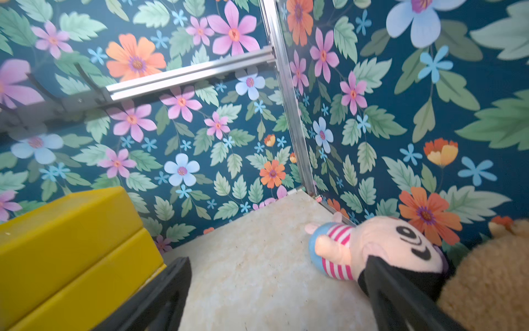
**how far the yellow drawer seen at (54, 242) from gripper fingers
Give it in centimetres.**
29.3 centimetres from the fingertips.

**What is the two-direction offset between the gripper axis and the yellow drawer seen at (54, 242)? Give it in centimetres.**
Go 26.3 centimetres left and 9.1 centimetres down.

